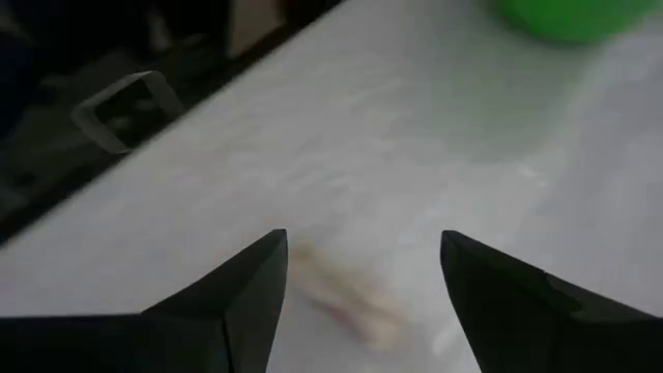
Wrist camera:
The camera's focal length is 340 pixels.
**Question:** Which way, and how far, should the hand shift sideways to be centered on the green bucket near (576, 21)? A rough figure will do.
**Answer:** right 15 centimeters

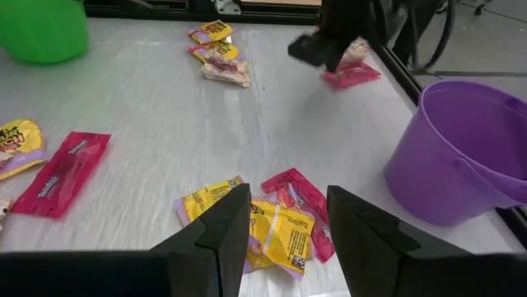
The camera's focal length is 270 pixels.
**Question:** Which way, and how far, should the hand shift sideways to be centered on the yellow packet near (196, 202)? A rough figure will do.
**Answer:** left 8 centimeters

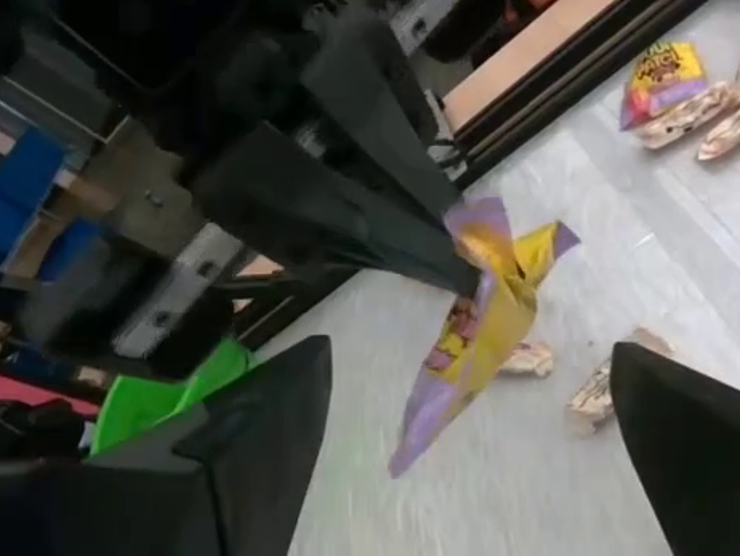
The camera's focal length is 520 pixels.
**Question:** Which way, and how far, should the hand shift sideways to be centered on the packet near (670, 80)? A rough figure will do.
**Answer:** right 18 centimeters

